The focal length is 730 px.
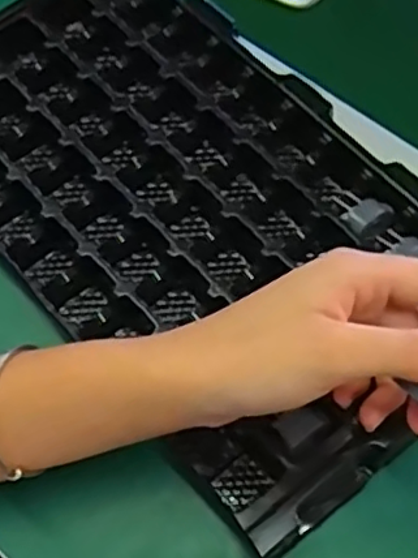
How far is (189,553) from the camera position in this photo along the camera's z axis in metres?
0.343

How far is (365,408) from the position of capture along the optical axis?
0.335m

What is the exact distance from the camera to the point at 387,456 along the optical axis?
368 mm

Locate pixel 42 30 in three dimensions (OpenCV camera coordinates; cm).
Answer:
(-10.5, -15.1, 48.7)

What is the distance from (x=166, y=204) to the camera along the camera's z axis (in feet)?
1.432

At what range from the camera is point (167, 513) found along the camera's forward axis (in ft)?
1.153

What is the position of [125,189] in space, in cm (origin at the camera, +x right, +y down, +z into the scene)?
(-4.8, -4.8, 42.8)

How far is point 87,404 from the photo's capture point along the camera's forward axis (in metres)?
0.305

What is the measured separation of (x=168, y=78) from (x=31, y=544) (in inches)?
11.13

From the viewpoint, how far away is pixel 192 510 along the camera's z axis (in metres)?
0.353

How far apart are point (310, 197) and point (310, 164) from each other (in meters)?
0.035

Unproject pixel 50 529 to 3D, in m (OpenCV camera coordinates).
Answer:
(-0.078, 0.123, 0.342)

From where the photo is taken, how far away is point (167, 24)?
1.626 feet

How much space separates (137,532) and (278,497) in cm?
7.3

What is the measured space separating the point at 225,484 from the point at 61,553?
0.089m

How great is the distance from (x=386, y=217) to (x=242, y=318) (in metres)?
0.144

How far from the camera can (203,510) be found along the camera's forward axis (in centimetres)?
35.3
